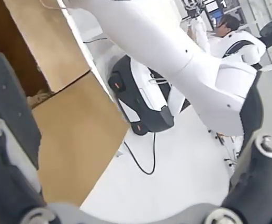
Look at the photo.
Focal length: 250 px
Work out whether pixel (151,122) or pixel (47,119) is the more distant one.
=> pixel (151,122)
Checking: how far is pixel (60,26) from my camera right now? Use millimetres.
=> 371
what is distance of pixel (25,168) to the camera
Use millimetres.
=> 88
